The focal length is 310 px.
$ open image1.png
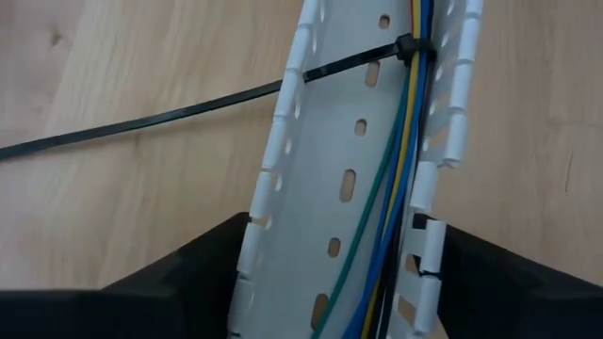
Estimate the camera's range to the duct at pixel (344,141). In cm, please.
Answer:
12.5 centimeters
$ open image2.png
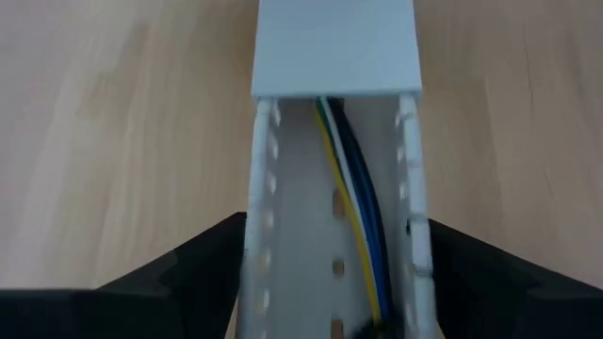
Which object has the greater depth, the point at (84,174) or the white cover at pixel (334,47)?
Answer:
the point at (84,174)
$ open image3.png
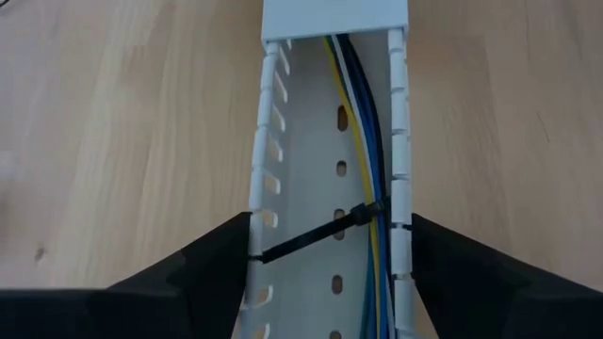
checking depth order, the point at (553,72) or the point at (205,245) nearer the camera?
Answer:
the point at (205,245)
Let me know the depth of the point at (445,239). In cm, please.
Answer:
8.2 centimeters
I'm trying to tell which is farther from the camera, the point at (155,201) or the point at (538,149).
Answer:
the point at (155,201)
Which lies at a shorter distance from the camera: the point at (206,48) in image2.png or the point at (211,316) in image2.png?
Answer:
the point at (211,316) in image2.png
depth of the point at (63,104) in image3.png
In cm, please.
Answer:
17.3 centimeters
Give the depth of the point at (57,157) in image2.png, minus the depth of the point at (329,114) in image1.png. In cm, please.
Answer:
2.3 centimeters
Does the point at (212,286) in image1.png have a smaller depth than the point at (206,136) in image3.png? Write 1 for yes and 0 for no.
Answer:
1
